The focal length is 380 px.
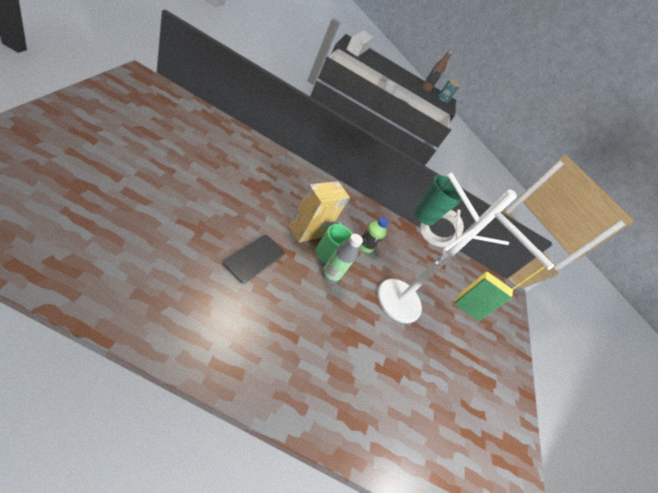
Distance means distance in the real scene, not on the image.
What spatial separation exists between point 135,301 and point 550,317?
247.9 centimetres

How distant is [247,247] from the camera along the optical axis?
3.105ft

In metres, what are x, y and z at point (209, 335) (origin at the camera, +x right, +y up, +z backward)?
(-0.247, -0.184, -0.776)

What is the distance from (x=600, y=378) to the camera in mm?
2238

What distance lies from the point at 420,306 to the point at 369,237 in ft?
0.794

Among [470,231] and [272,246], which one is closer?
[470,231]

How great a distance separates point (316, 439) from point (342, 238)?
511 mm

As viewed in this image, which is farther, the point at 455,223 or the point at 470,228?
the point at 455,223

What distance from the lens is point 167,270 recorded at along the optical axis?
82.8 centimetres

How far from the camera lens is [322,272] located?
100.1 cm

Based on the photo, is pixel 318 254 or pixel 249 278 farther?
pixel 318 254

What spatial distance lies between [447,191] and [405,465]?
0.605m

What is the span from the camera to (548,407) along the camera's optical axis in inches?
75.74

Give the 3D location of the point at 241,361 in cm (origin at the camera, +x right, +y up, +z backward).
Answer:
(-17.9, -23.6, -77.0)

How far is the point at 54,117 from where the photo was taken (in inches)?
37.91

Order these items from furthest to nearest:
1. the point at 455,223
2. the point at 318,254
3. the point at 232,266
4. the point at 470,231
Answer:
the point at 318,254
the point at 455,223
the point at 232,266
the point at 470,231

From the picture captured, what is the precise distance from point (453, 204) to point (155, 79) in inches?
40.66

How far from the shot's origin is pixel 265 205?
1076mm

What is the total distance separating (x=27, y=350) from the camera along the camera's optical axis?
1.173 metres

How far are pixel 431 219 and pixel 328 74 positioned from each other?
136.4 cm

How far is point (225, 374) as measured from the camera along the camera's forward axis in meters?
0.742

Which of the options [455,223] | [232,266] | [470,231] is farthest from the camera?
[455,223]

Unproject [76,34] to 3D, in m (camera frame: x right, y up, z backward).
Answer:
(-1.494, 1.251, -2.223)
